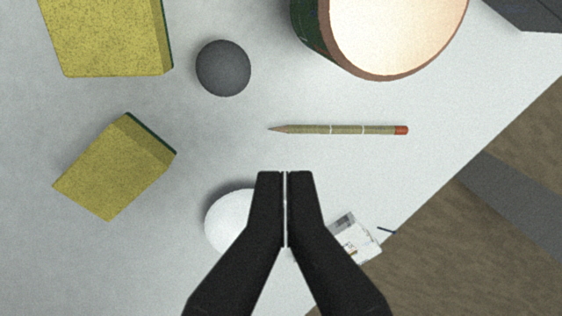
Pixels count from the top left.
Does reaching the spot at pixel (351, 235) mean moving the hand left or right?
Right
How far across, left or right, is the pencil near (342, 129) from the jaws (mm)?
55 millimetres right
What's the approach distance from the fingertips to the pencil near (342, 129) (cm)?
Approx. 13.6 centimetres
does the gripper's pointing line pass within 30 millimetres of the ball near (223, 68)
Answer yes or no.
No
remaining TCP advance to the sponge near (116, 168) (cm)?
Approx. 9.2 centimetres
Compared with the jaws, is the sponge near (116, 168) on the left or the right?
Left
